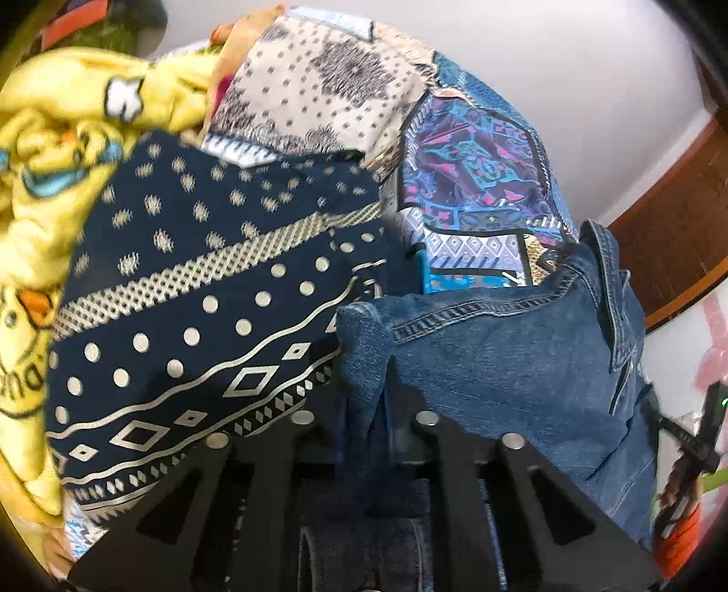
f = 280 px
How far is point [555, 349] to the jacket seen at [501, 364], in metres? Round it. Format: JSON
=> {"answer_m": 0.05}
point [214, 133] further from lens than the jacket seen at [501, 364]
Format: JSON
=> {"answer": true}
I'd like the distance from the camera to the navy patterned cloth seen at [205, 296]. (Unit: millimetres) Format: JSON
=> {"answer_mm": 117}
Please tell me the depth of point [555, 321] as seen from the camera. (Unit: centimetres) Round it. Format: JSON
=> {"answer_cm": 14}
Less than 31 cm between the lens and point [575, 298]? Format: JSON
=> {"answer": true}
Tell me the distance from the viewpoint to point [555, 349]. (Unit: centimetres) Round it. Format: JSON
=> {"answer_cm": 13}
